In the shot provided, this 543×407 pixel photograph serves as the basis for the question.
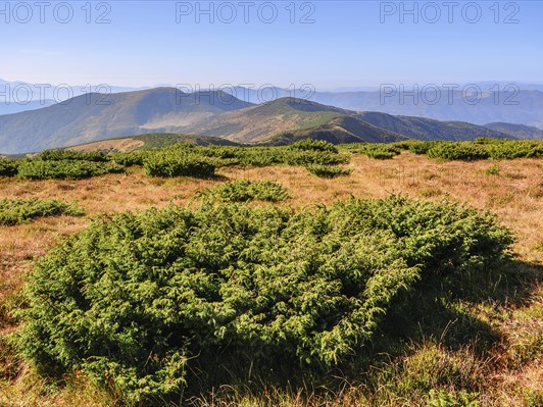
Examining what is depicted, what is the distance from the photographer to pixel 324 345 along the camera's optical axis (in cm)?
366

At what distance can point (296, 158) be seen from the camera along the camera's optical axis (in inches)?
877

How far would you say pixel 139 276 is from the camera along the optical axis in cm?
437

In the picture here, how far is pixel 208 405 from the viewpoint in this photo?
3.65 m

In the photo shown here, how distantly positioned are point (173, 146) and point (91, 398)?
2630 cm

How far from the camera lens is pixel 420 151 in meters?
25.9

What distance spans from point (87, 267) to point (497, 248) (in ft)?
22.5

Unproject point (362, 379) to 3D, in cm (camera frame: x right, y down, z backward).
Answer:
(108, 208, -392)

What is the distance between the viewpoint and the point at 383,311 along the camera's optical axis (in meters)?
4.08

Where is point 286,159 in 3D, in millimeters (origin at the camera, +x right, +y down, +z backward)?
(1011, -2980, -22630)

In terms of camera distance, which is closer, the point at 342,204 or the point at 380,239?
the point at 380,239

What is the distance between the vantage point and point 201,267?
4.84 m

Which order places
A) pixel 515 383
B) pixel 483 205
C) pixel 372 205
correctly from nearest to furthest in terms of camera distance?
pixel 515 383
pixel 372 205
pixel 483 205

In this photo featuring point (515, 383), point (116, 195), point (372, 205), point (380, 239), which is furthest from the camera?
point (116, 195)

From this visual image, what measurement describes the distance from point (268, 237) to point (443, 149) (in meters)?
20.9

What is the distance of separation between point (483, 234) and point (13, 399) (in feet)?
23.8

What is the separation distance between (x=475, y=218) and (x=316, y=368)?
4310mm

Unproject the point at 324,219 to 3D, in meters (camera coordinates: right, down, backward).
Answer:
(1.01, 0.31, -6.39)

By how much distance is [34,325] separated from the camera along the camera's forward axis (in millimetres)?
4296

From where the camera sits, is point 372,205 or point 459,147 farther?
point 459,147

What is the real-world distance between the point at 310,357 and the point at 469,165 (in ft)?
63.9

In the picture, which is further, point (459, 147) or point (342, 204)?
point (459, 147)

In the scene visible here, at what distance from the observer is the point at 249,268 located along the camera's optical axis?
4731mm
